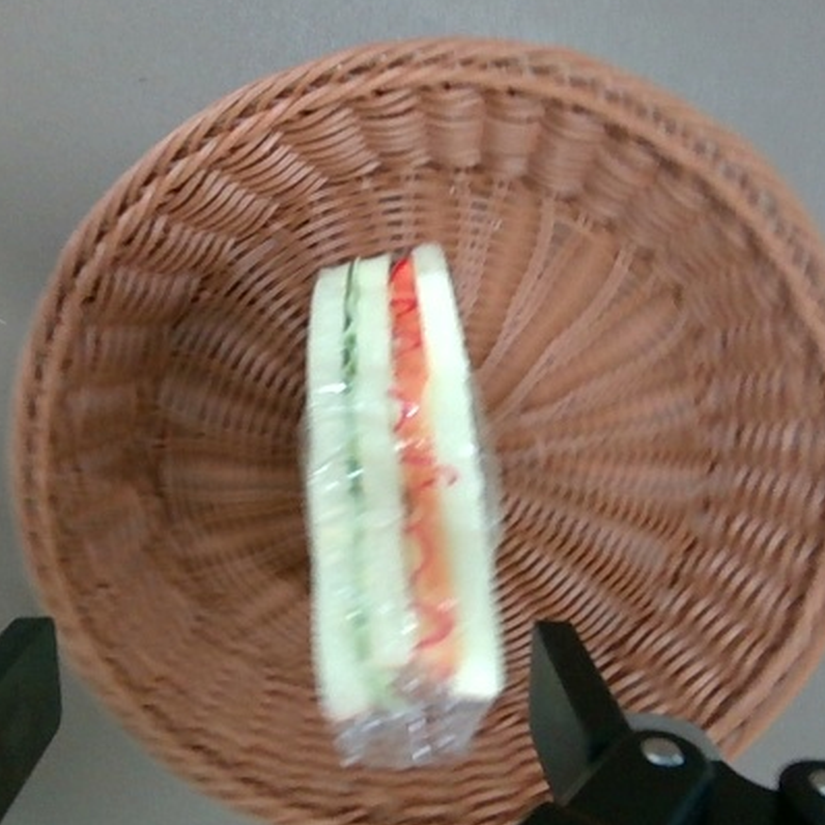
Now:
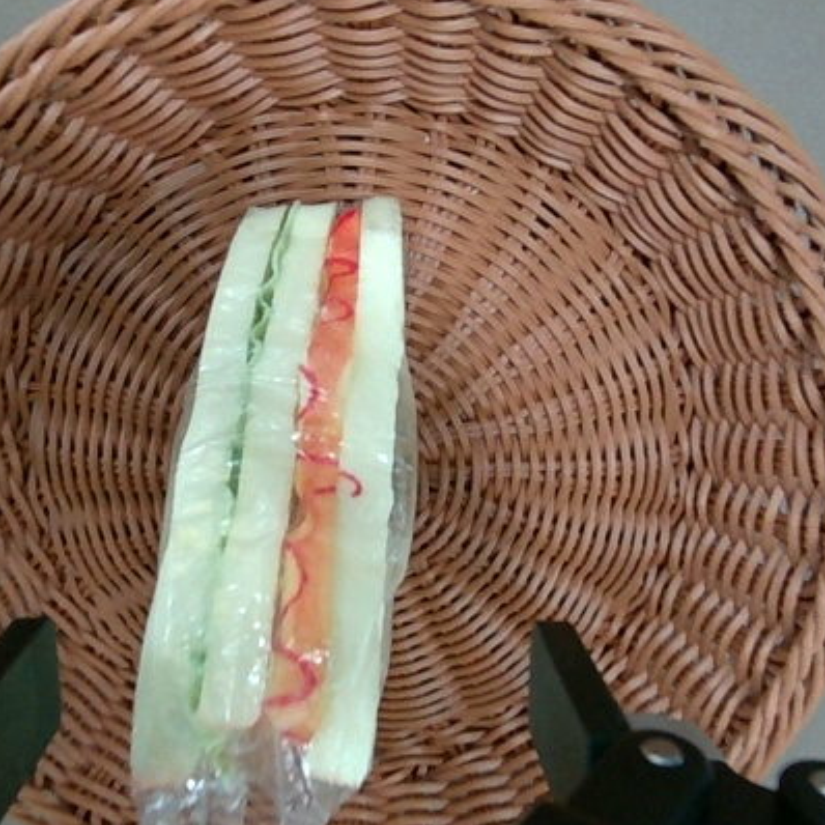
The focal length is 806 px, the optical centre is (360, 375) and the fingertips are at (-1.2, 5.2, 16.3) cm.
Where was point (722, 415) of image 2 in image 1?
[731, 372]
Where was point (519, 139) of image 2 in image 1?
[526, 179]
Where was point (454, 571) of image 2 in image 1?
[533, 535]
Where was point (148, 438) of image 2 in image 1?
[261, 469]
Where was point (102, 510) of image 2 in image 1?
[231, 535]
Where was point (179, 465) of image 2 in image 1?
[312, 482]
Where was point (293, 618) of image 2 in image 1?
[425, 580]
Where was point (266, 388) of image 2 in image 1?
[366, 412]
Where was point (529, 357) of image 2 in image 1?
[565, 351]
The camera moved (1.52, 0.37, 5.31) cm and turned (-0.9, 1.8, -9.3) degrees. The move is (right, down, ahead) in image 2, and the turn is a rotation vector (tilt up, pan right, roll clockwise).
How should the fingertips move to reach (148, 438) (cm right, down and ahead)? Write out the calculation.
Match in image 1: (261, 469)
Lens distortion: small
Corrected for the turn = (261, 469) rotated by (0.9, -1.8, 9.3) degrees = (223, 437)
Disparity in x = 223 - 148 = 75 px
Pixels from centre = 223 - 360 = -137 px
Depth = (focal length * move right - pixels from centre * move ahead) / disparity = (806 * 1.52 - (-137) * 5.31) / 75 = (1225.12 - (-727.47)) / 75 = 1952.59 / 75 = 26.0 cm
Right of the camera = (x - centre x) * depth / focal length = (148 - 360) * 26.0 / 806 = -6.8 cm
Down from the camera = (y - centre y) * depth / focal length = (438 - 375) * 26.0 / 806 = 2.0 cm
From the fingertips = (right, down, depth) - fingertips = (-6.8, 2.0, 26.0) - (-1.2, 5.2, 16.3) = (-5.6, -3.2, 9.7) cm
Between the fingers? no
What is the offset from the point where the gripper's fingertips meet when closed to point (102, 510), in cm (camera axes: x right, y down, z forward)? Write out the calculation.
Match in image 1: (231, 535)
Lens distortion: small
Corrected for the turn = (231, 535) rotated by (0.9, -1.8, 9.3) degrees = (182, 498)
Disparity in x = 182 - 102 = 80 px
Pixels from centre = 182 - 360 = -178 px
Depth = (focal length * move right - pixels from centre * move ahead) / disparity = (806 * 1.52 - (-178) * 5.31) / 80 = (1225.12 - (-945.18)) / 80 = 2170.3 / 80 = 27.1 cm
Right of the camera = (x - centre x) * depth / focal length = (102 - 360) * 27.1 / 806 = -8.7 cm
Down from the camera = (y - centre y) * depth / focal length = (510 - 375) * 27.1 / 806 = 4.5 cm
From the fingertips = (right, down, depth) - fingertips = (-8.7, 4.5, 27.1) - (-1.2, 5.2, 16.3) = (-7.5, -0.7, 10.8) cm
Between the fingers? no
